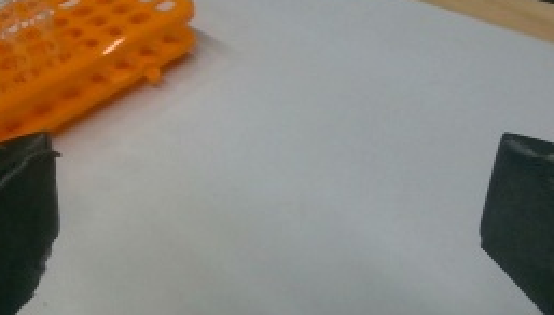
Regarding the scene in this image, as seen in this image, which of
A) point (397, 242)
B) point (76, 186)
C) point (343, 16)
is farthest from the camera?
point (343, 16)

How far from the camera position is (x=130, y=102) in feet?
1.10

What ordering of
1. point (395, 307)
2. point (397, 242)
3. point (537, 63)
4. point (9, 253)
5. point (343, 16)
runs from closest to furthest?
point (9, 253) < point (395, 307) < point (397, 242) < point (537, 63) < point (343, 16)

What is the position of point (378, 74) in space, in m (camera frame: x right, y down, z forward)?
(0.073, -0.061, 0.352)

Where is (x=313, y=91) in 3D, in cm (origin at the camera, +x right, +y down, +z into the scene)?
(2.6, -4.8, 34.1)

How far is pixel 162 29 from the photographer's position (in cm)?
32.7

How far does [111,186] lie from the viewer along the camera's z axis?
28.3 cm

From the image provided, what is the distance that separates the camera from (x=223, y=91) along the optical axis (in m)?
0.34

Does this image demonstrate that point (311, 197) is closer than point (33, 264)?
No

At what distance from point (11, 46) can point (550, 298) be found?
29.0 centimetres

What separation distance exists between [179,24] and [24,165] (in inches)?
11.19

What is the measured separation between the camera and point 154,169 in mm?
291

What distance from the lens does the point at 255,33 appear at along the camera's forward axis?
39.4cm

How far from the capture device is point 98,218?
0.27m

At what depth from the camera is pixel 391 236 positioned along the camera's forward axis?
0.26 metres

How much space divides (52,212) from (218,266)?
0.559ft

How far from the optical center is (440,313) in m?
0.23

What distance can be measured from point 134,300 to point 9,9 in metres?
0.18

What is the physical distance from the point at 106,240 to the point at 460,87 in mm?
256

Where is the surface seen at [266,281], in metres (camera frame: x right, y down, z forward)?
(-0.006, 0.062, 0.240)

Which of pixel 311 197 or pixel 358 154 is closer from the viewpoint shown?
pixel 311 197

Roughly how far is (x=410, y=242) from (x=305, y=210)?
0.06 m

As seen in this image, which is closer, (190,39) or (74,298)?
(74,298)
